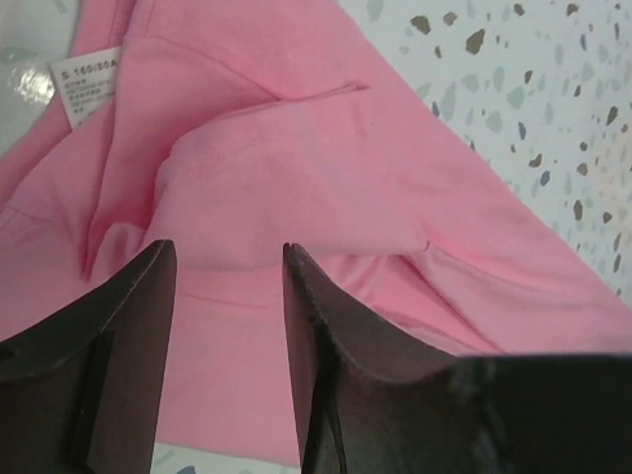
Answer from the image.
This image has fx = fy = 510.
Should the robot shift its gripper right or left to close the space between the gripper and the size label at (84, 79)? left
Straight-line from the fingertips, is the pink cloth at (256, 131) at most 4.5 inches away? yes
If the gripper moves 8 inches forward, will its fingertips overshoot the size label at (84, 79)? yes
